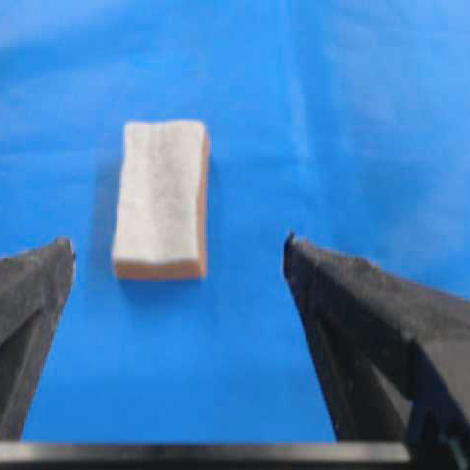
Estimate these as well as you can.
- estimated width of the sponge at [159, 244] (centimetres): 5.6
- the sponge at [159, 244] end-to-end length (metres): 0.109
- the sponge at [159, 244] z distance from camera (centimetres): 38.9
